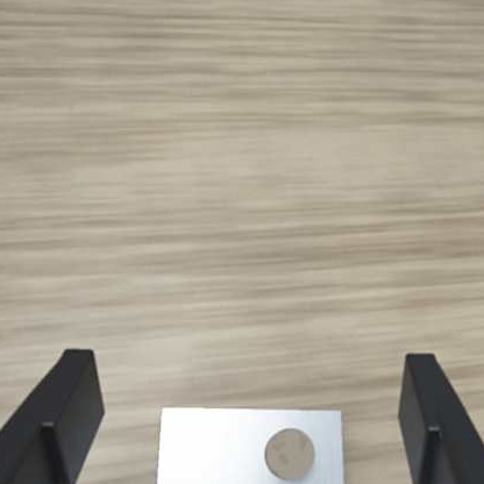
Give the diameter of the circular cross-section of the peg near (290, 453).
0.018m
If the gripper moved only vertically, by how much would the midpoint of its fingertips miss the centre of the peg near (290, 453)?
0.025m
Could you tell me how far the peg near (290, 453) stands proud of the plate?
0.006m
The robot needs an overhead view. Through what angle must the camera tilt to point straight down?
24 deg
